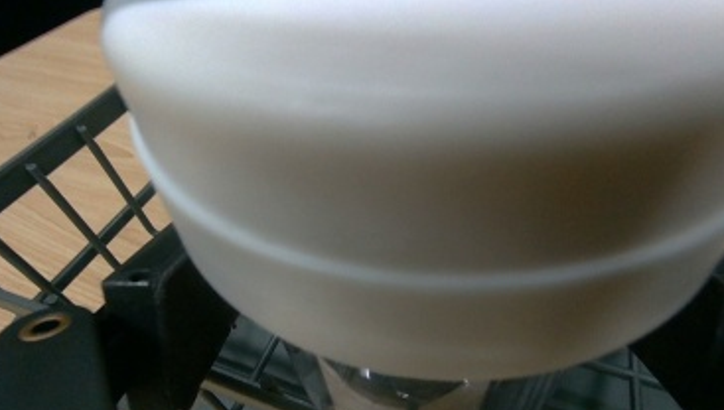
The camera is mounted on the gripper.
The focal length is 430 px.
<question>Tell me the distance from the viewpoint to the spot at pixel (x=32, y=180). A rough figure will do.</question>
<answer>~5 inches.</answer>
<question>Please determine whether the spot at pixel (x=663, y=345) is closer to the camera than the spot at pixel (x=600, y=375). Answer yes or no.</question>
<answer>Yes.</answer>
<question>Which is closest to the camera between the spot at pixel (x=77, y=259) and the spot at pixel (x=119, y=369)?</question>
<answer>The spot at pixel (x=119, y=369).</answer>
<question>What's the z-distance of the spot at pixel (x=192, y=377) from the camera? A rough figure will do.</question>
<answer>~3 inches.</answer>
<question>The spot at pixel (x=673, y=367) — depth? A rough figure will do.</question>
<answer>~3 inches.</answer>
